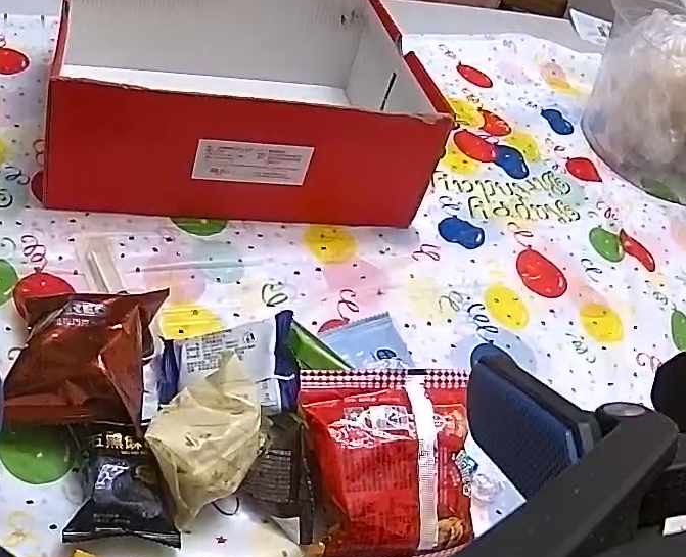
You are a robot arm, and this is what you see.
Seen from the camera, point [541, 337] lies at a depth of 56 cm.
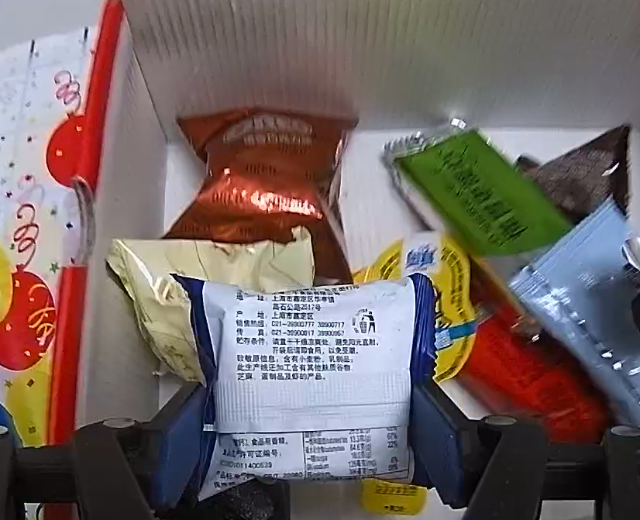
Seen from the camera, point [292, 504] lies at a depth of 23 cm.
